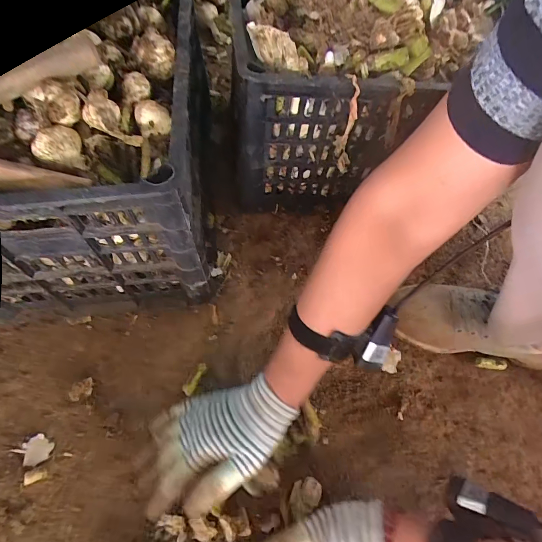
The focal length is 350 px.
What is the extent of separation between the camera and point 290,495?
0.367 metres

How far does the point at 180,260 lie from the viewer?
382 mm

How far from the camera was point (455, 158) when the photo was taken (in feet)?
0.814

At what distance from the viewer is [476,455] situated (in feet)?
1.375

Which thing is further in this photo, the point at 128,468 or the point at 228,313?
the point at 228,313

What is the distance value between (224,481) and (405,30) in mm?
517

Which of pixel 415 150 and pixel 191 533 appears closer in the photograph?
pixel 415 150

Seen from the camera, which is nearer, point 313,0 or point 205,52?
point 313,0

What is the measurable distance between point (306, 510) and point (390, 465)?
113mm

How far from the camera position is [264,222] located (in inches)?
22.44

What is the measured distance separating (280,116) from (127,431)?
0.414m

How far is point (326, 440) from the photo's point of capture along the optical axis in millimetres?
412

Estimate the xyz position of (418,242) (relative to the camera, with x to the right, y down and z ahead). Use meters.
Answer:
(0.122, -0.023, 0.292)

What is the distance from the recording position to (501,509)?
11.81 inches

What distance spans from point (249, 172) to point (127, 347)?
11.40 inches

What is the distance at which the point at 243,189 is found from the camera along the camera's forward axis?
536 mm

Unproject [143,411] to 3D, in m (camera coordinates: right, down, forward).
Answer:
(-0.150, 0.164, 0.414)

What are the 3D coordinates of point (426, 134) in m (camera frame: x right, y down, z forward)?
(0.117, -0.103, 0.265)

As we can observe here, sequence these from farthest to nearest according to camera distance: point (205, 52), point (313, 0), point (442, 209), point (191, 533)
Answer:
point (205, 52) > point (313, 0) > point (191, 533) > point (442, 209)

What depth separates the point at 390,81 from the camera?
15.54 inches

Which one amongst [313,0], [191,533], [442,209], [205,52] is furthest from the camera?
[205,52]

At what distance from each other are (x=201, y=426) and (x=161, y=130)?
0.993 ft

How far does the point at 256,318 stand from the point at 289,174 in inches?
8.47
